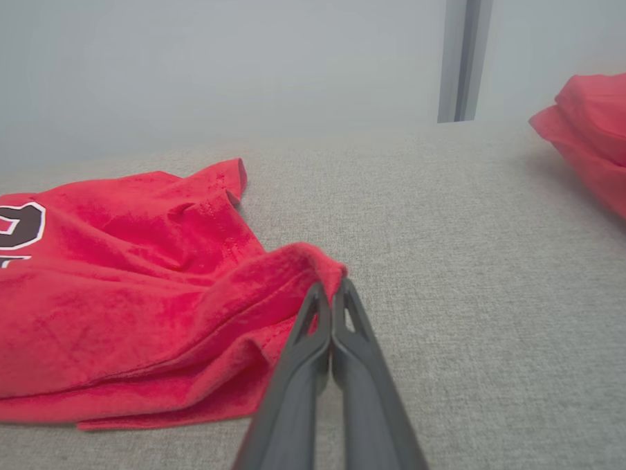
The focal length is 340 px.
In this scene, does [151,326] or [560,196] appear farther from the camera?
[560,196]

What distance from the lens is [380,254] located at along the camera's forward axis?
186 millimetres

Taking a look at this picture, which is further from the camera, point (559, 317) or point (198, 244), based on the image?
point (198, 244)

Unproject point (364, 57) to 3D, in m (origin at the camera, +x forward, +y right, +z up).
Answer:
(0.573, 0.083, 0.288)

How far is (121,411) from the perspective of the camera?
0.423ft

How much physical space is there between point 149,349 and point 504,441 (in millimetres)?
135

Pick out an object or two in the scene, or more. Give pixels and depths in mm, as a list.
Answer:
- wall (161, 66): 603 mm

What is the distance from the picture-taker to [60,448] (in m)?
0.128

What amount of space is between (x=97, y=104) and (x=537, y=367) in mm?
769

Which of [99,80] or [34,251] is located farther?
[99,80]

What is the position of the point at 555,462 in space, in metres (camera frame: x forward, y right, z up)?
(0.101, 0.079, -0.075)

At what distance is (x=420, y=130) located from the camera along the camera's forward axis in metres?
0.335

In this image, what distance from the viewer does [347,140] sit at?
1.110ft

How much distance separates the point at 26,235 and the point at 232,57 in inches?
19.17

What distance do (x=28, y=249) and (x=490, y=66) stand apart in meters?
0.655

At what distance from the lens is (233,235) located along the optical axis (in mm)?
200

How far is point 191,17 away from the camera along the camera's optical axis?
1.826 feet

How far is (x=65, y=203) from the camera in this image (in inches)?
9.14
